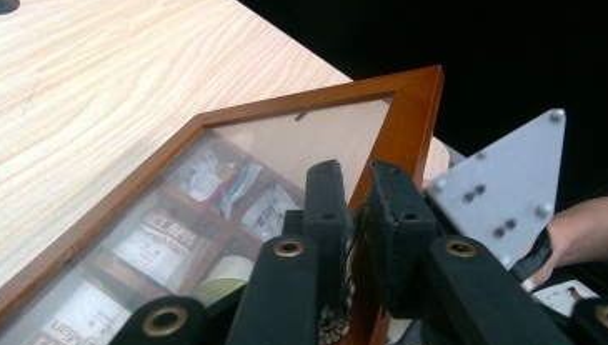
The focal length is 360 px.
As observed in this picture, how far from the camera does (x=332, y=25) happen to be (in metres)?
0.95

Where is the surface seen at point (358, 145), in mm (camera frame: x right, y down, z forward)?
(28, -14, 185)

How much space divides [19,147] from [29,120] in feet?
0.09

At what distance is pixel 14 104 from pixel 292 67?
11.92 inches

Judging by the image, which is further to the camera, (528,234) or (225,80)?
(225,80)

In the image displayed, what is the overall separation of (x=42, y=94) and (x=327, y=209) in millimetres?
333

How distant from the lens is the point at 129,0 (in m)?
0.42

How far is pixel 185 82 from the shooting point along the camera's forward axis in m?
0.39

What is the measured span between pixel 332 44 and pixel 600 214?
781 mm

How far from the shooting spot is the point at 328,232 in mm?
80

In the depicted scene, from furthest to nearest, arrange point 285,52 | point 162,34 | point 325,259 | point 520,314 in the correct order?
point 285,52
point 162,34
point 325,259
point 520,314

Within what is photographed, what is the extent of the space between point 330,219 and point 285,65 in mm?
434

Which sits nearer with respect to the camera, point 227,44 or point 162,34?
point 162,34

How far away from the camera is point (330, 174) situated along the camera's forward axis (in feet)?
0.35

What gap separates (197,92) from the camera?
1.284 feet

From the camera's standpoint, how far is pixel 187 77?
39.7cm

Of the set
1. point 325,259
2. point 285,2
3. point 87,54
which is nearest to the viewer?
point 325,259

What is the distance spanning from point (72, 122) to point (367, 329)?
31.7 cm

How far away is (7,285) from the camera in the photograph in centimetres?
19.5

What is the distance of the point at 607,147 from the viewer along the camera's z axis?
90.9cm

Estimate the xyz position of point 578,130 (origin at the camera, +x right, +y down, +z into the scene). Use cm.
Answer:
(71.8, -10.9, 90.5)

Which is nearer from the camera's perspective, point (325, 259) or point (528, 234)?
point (325, 259)

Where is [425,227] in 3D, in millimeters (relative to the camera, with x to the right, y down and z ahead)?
(26, 12, 77)
